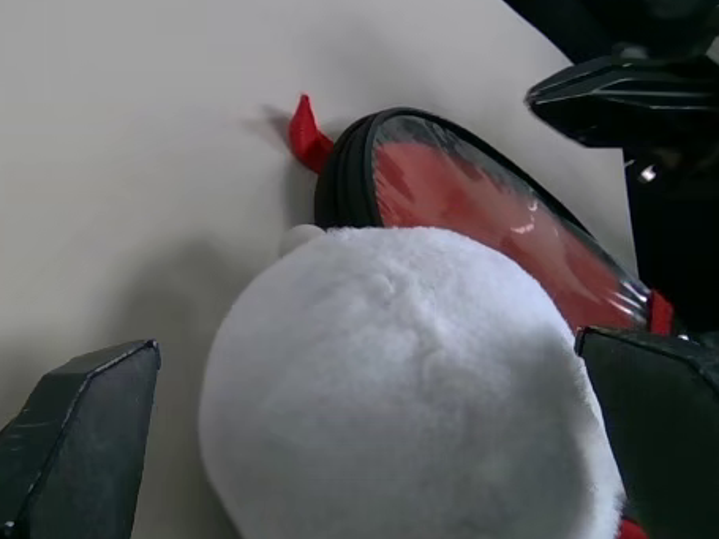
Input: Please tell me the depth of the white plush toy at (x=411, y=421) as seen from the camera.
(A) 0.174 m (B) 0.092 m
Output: B
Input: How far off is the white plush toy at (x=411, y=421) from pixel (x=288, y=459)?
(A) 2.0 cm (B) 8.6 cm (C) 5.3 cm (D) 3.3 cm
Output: A
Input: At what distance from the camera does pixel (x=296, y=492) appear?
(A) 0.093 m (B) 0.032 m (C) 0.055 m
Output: A
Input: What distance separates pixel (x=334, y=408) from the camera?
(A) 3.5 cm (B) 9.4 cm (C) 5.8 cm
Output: B
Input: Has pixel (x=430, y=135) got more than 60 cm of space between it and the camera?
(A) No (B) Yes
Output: A
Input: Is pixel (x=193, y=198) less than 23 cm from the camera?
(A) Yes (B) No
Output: A
